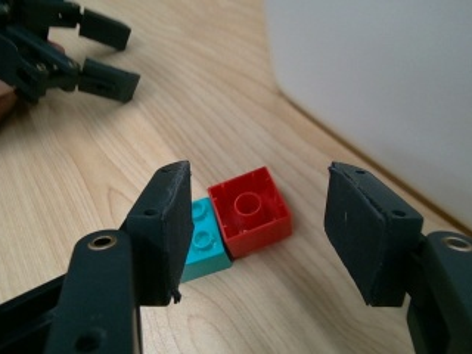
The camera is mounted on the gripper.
[request] narrower than 20 millimeters, the red block? Reply YES or NO.
[reply] NO
[request] At what distance from the camera does the red block appear?
[reply] Roughly 146 millimeters.
